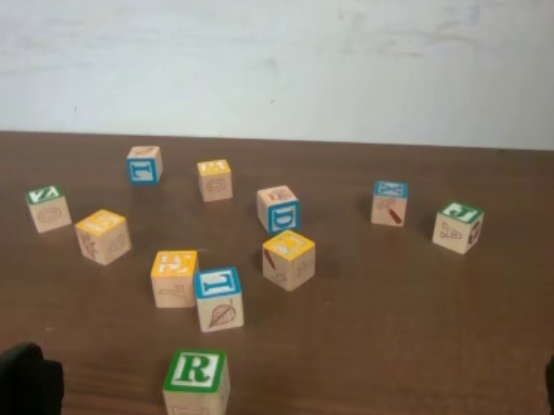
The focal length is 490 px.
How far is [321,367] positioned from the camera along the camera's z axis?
0.311 metres

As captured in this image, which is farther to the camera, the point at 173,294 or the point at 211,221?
the point at 211,221

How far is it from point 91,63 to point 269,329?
0.441 metres

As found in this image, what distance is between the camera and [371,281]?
15.14 inches

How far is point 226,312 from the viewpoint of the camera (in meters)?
0.334

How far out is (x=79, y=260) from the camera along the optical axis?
0.414 metres

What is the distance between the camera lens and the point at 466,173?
0.545m

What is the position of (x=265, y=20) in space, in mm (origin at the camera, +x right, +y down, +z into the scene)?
(-14, -217, 556)

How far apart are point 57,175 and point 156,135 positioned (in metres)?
0.145

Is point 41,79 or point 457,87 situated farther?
point 41,79

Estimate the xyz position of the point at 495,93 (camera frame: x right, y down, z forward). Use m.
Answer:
(0.260, -0.136, 0.569)

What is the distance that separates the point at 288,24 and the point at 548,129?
0.341m

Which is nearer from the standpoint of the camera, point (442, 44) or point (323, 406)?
point (323, 406)

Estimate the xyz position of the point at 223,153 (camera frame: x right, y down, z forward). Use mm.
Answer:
(-66, -68, 600)

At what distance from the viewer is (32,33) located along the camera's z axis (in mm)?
597

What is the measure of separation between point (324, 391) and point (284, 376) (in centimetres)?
2.7

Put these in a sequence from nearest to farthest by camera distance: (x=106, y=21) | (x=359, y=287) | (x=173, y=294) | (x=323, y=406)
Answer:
(x=323, y=406) < (x=173, y=294) < (x=359, y=287) < (x=106, y=21)

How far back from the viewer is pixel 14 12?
1.924ft

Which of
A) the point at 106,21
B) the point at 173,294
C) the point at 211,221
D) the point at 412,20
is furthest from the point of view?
the point at 106,21

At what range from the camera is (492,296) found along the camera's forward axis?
36.7 centimetres

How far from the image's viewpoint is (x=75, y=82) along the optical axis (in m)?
0.625

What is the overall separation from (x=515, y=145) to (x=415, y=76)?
15.8cm

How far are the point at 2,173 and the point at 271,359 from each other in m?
0.418
